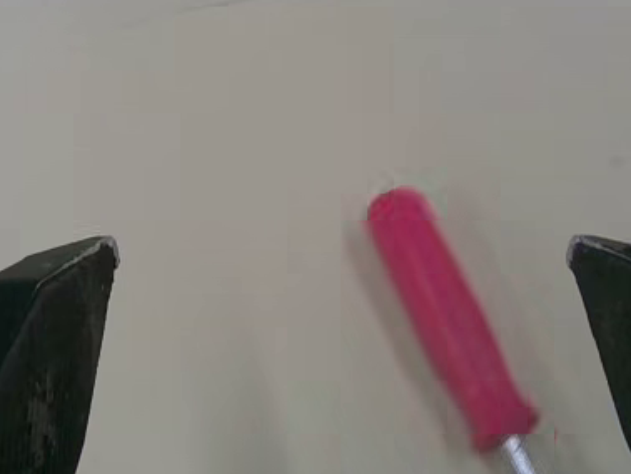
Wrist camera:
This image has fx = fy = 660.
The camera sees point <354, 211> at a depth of 24 centimetres.
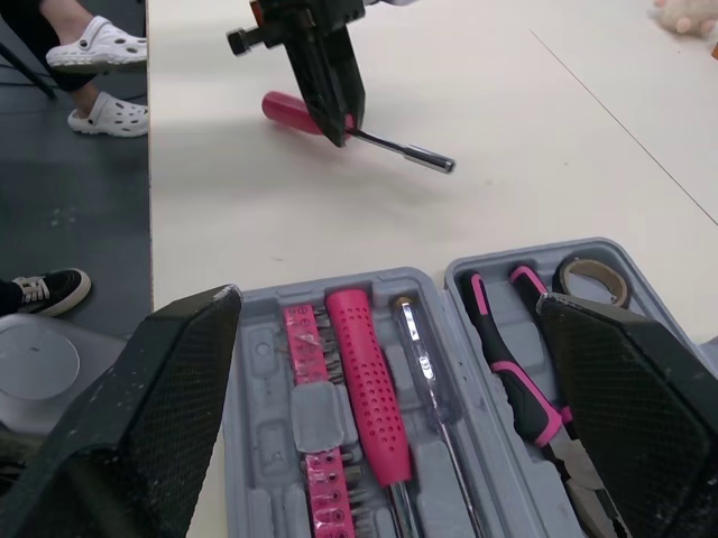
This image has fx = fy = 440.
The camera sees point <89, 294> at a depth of 106 centimetres.
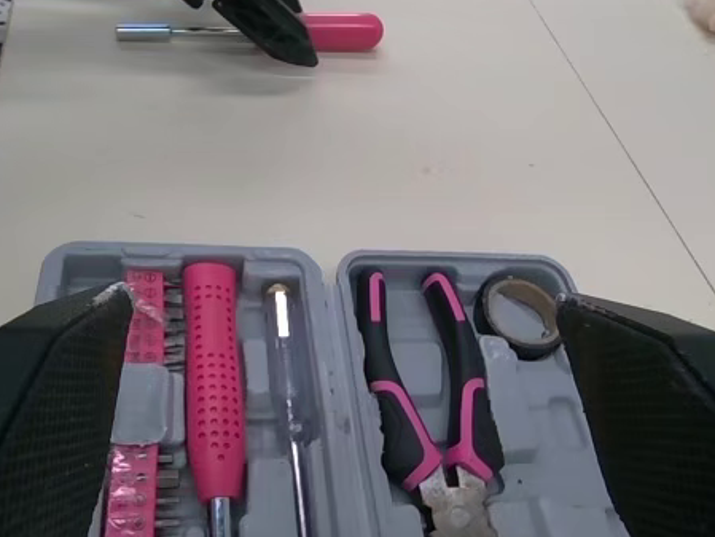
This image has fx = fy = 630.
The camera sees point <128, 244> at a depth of 27 centimetres.
